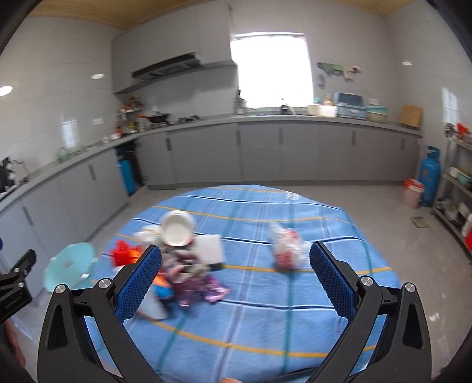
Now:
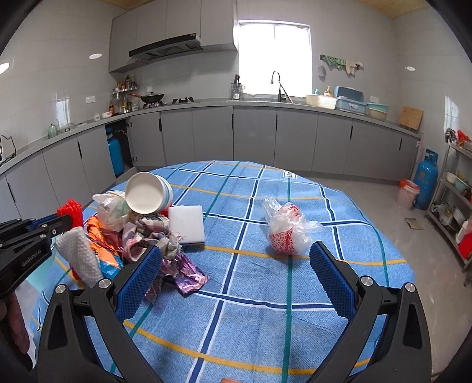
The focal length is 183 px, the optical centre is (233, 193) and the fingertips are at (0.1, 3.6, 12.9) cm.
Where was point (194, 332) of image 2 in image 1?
[220, 329]
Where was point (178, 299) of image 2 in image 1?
[207, 307]
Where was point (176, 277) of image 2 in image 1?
[205, 291]
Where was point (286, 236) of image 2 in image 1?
[286, 255]
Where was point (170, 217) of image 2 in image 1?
[196, 245]
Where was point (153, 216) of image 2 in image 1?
[184, 247]
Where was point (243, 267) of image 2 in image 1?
[255, 280]
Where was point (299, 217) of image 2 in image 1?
[296, 240]
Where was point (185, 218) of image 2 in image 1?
[207, 245]
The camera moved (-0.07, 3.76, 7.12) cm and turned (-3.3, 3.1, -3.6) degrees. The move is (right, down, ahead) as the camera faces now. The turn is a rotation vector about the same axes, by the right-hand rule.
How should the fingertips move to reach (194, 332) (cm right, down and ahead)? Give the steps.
In image 1: (220, 329)
Lens distortion: too large to triangulate
Depth ≈ 14.1 cm
Right of the camera ≈ -3.9 cm
Down from the camera ≈ 14.0 cm
Offset = (right, down, depth) - fingertips = (-3.9, 14.0, 14.1) - (0.1, 3.6, 12.9) = (-4.0, 10.4, 1.2) cm
Between the fingers? no
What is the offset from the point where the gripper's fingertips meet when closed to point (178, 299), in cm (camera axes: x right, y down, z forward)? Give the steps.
In image 1: (207, 307)
Lens distortion: too large to triangulate
Depth ≈ 17.9 cm
Right of the camera ≈ -6.4 cm
Down from the camera ≈ 12.4 cm
Offset = (right, down, depth) - fingertips = (-6.4, 12.4, 17.9) - (0.1, 3.6, 12.9) = (-6.5, 8.8, 5.0) cm
Between the fingers? no
